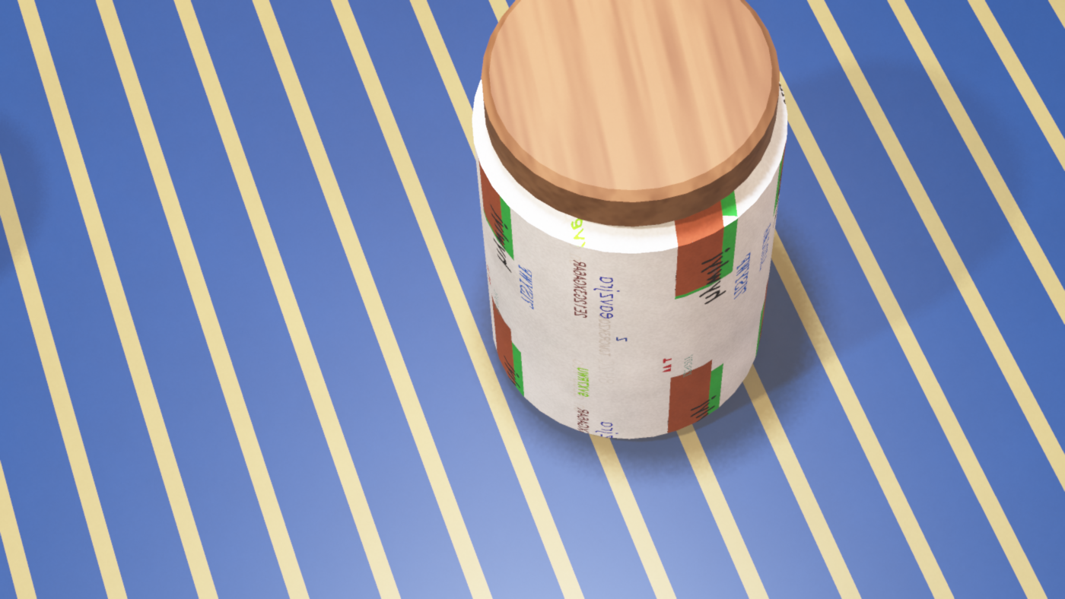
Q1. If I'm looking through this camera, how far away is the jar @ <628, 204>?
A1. around 50.6 cm

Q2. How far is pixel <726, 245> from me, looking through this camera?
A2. around 53.0 cm

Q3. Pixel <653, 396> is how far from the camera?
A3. around 58.6 cm

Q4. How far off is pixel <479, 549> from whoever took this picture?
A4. around 60.0 cm

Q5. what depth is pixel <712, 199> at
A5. around 51.4 cm

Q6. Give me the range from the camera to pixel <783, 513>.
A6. around 60.2 cm

